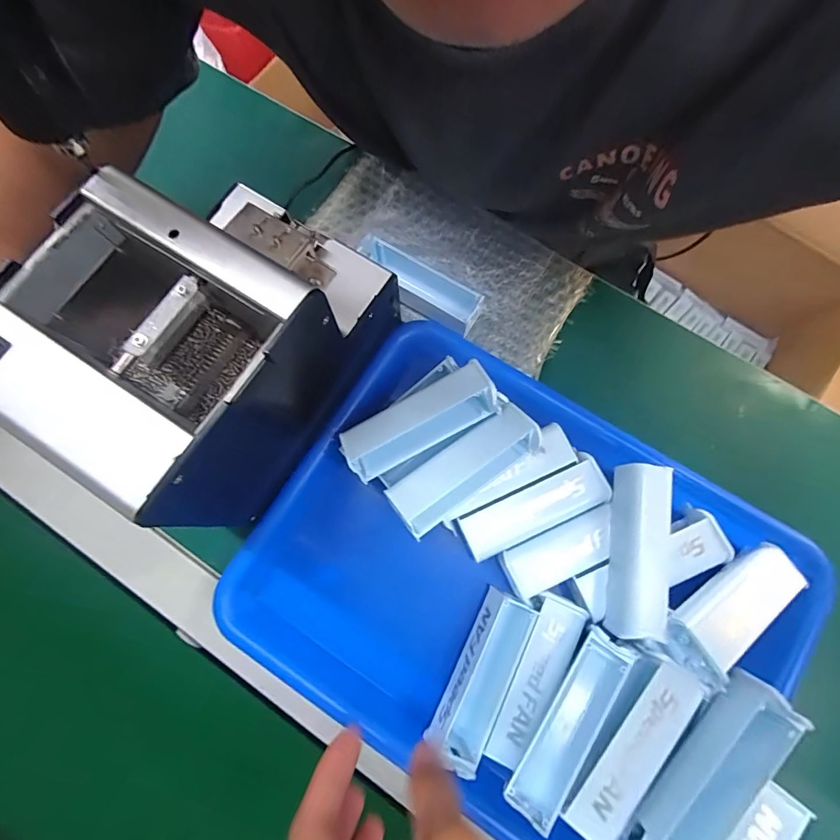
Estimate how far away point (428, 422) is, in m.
0.263
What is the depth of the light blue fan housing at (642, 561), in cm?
26.3
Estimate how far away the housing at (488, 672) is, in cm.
26.4
